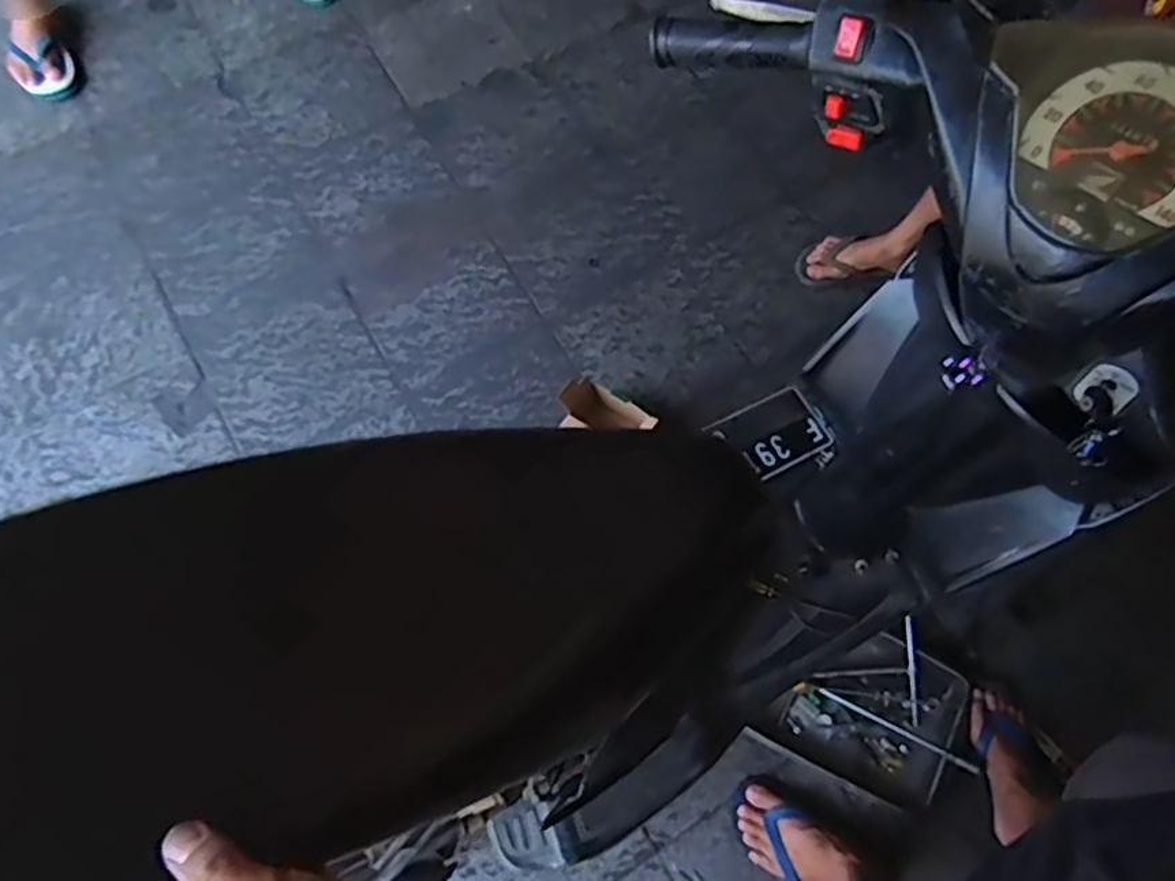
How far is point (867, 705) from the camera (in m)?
1.220
